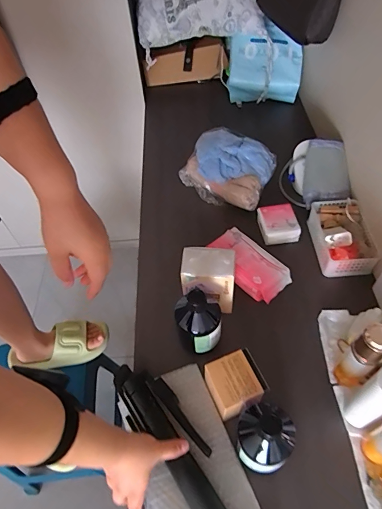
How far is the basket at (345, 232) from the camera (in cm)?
74.1
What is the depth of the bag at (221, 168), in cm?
84.2
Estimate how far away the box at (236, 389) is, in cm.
58.2
